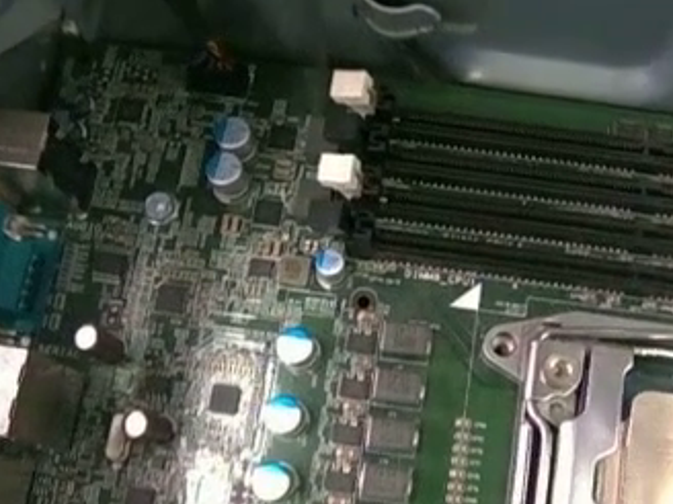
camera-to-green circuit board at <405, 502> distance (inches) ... 6
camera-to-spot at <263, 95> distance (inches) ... 8
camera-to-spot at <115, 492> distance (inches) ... 7
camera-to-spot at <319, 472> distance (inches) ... 7
